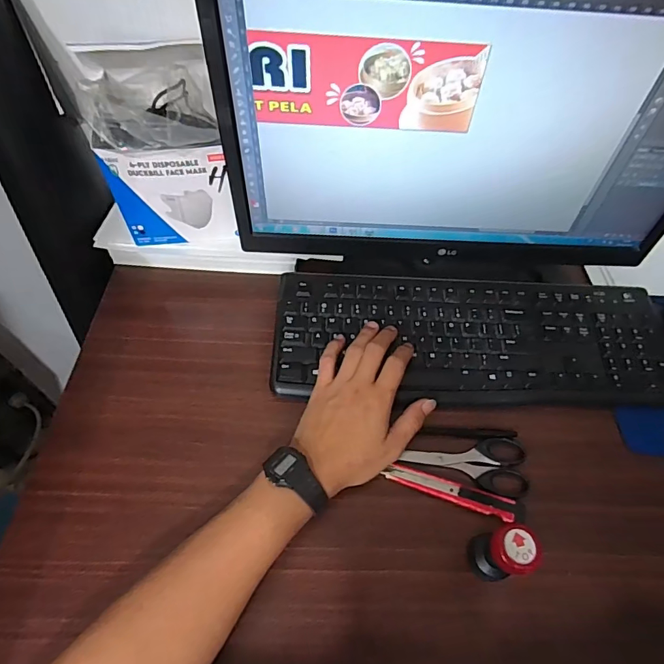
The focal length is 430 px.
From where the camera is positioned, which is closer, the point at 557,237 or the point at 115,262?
the point at 557,237

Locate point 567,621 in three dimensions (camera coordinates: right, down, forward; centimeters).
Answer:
(20.0, 24.6, 35.1)

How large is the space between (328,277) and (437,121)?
0.681ft

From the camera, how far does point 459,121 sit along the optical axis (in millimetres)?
350

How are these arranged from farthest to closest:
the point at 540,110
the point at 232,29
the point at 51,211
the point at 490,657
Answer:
1. the point at 51,211
2. the point at 540,110
3. the point at 490,657
4. the point at 232,29

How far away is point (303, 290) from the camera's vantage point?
49.3 centimetres

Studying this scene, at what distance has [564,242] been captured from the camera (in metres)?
0.451

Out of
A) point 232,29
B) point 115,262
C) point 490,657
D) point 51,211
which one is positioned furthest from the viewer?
point 115,262

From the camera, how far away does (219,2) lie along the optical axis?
292mm

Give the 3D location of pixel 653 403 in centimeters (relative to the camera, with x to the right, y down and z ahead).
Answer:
(34.1, 7.6, 44.1)

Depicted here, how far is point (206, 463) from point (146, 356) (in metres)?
0.141

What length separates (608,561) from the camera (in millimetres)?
375

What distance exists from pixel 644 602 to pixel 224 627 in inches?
13.90

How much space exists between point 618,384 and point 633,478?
96 mm

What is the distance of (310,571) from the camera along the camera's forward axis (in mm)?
362

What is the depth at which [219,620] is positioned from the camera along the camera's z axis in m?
0.300

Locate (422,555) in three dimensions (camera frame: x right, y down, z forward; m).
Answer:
(0.080, 0.197, 0.369)

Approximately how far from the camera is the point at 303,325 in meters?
0.471

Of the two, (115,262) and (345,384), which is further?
(115,262)

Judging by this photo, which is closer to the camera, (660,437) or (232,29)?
(232,29)

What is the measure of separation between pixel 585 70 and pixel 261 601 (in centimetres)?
51.8

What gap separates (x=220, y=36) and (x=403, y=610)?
464 mm

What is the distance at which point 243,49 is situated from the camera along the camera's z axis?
0.313 meters
